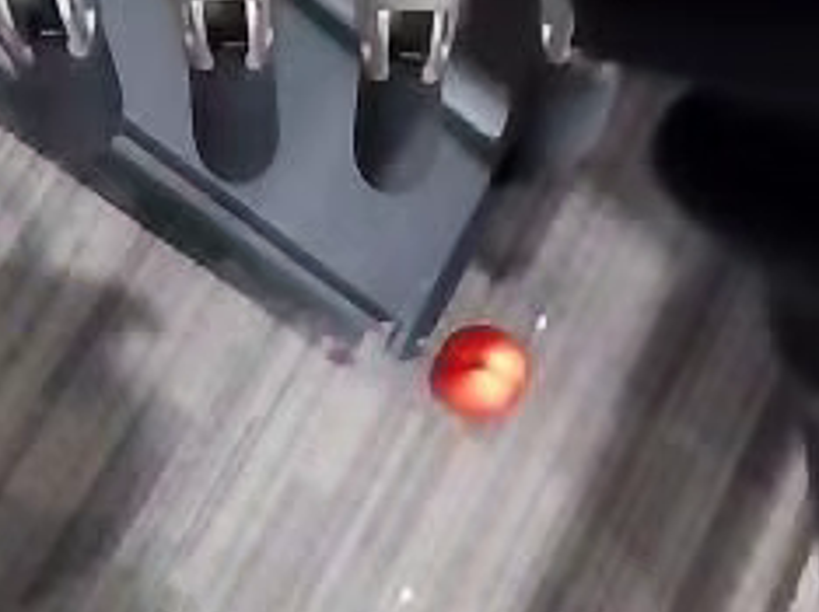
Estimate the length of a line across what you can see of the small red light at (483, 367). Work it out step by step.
True size ≈ 6.3 cm
Edges: (460, 414), (502, 329)
Size in pixels = √((502 - 460)² + (414 - 329)²) = 95 px
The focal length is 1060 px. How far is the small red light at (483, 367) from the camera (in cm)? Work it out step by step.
Distance from the camera = focal length · true size / size in pixels = 1060 · 6.3 / 95 = 70.3 cm
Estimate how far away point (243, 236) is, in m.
0.56
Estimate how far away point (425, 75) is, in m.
0.16
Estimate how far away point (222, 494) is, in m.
0.67
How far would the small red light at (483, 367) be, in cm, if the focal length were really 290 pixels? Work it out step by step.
Distance from the camera = focal length · true size / size in pixels = 290 · 6.3 / 95 = 19.2 cm
